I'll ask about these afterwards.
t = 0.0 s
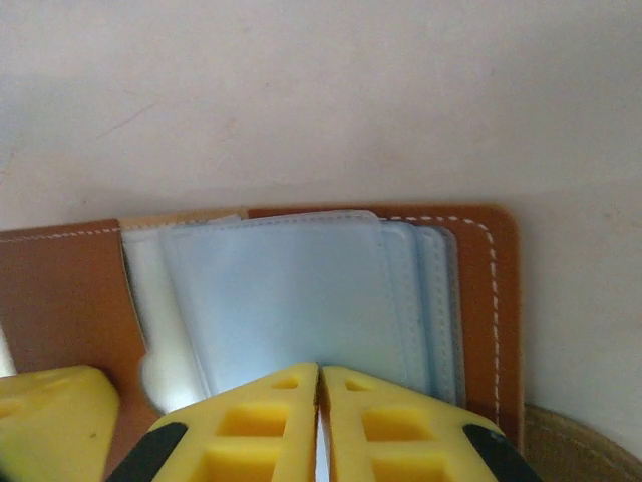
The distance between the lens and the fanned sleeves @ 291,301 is 3 inches.
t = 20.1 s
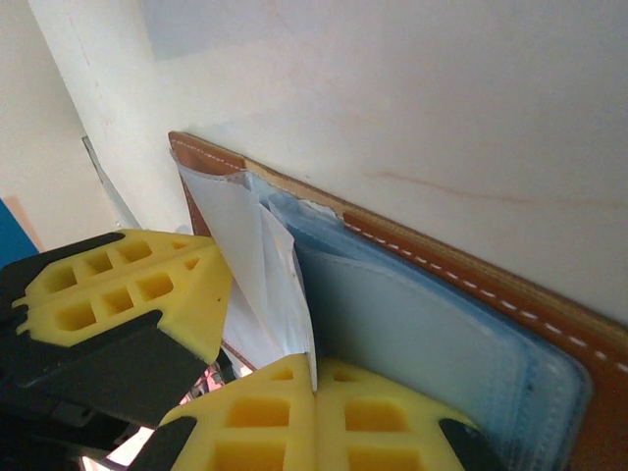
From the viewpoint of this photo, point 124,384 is 5 inches away.
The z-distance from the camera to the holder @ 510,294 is 2 inches.
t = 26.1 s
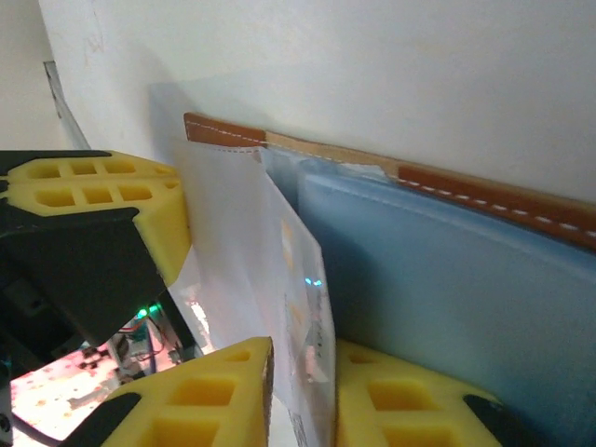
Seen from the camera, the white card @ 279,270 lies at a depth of 4 inches.
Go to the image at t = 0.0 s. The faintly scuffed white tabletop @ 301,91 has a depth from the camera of 3 inches.
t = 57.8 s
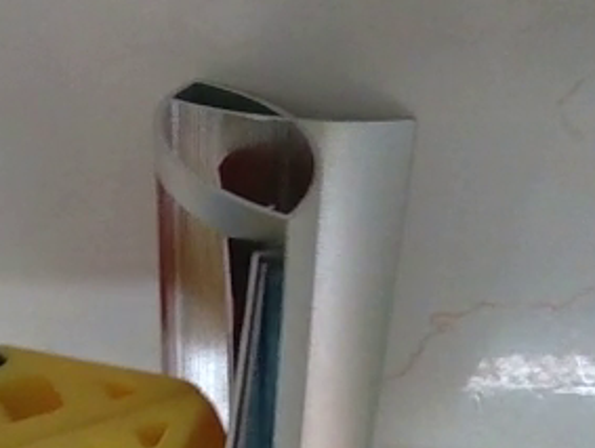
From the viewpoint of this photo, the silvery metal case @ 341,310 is 6 inches away.
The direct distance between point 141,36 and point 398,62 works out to 2 inches.
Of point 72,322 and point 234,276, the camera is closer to point 234,276.
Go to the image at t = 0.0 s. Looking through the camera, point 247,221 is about 4 inches away.
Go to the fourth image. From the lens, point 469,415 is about 6 inches away.
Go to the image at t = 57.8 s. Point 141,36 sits 6 inches from the camera.
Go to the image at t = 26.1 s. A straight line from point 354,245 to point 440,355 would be 1 inch long.
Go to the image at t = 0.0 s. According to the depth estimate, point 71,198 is 5 inches from the camera.
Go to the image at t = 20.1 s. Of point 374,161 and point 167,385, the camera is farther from point 167,385.
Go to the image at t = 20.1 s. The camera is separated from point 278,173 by 4 inches.
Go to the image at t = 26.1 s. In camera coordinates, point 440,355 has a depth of 3 inches.
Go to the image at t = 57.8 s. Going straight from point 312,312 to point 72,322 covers 3 inches.
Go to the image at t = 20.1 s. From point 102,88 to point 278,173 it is 8 inches.
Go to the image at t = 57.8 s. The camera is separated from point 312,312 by 6 inches.
